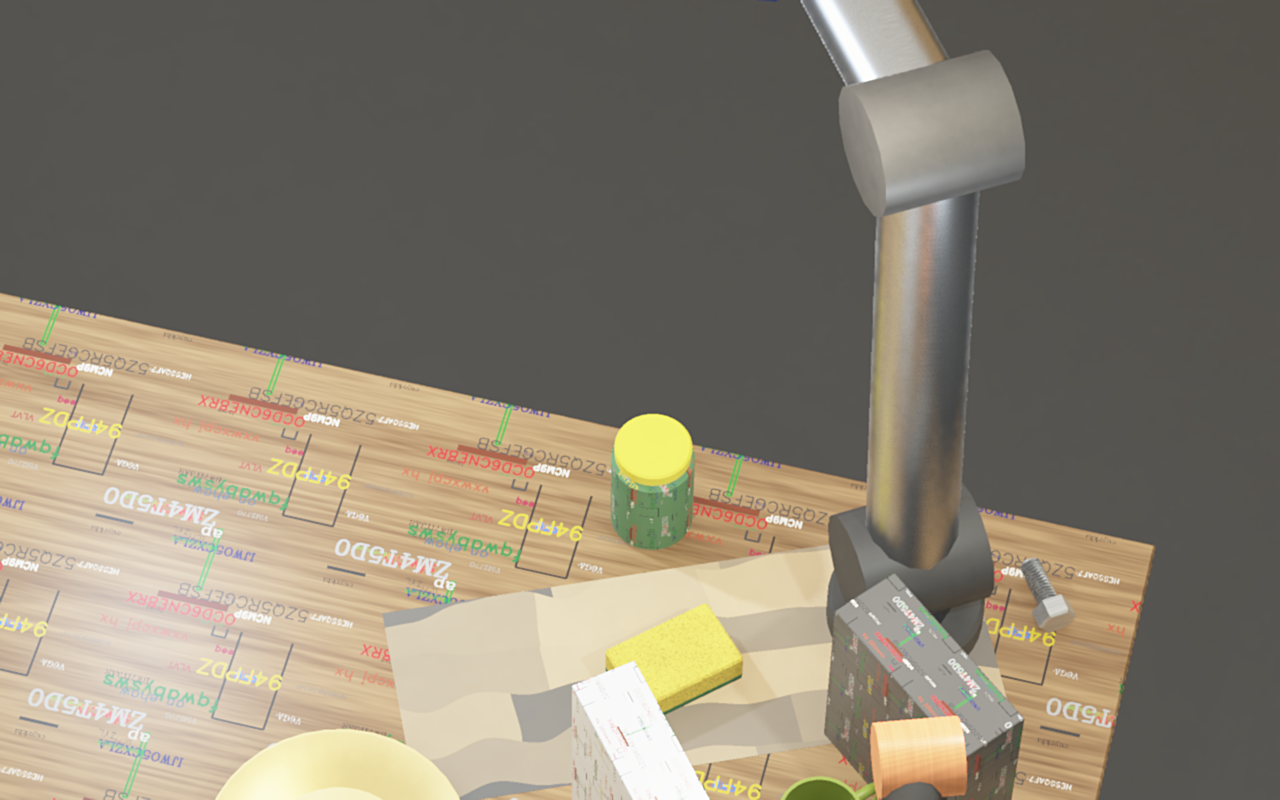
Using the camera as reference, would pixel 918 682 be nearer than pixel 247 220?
Yes

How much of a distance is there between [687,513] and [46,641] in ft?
1.921

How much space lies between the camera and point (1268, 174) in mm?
5452

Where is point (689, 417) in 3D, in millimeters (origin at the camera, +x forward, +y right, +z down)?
(5258, 55, 19)

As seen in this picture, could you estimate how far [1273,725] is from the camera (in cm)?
505.1

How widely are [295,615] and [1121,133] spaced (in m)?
1.560

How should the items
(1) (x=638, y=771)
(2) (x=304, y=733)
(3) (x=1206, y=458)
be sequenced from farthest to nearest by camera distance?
(3) (x=1206, y=458) > (2) (x=304, y=733) > (1) (x=638, y=771)

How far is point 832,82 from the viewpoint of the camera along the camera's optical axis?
5518 millimetres

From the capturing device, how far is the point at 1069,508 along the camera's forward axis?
17.056 ft

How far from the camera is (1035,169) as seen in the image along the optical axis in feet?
17.887

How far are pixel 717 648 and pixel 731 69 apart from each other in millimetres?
1431

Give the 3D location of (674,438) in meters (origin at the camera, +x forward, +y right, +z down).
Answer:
(4.246, 0.031, 0.034)

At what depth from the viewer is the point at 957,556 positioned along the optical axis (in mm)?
4158

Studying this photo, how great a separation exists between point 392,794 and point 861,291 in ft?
4.437

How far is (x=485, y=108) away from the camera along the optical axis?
216.17 inches

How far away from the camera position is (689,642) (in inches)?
166.63

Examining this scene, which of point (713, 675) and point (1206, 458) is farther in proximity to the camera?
point (1206, 458)

